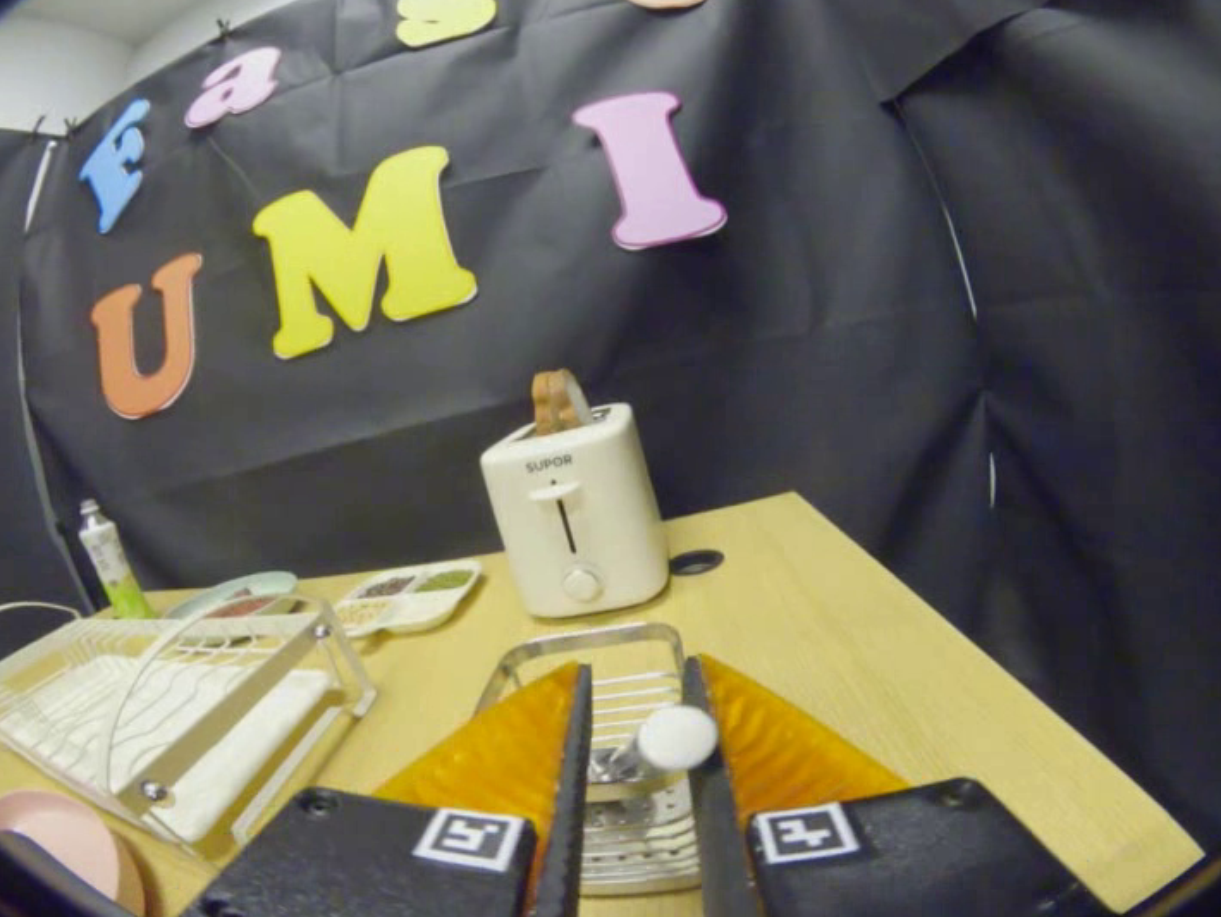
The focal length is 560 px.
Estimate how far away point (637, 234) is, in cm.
73.8
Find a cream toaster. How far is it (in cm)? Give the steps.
Position in the image: (575, 511)
Opposite edges: (500, 529), (652, 487)
Span in the image = sqrt((652 - 500)^2 + (529 - 487)^2) = 158 px
Real span ≈ 12.3 cm
Distance from the camera = focal length * real span / span in the image = 560 * 12.3 / 158 = 43.6 cm
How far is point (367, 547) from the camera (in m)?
0.77
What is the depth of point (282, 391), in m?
0.74
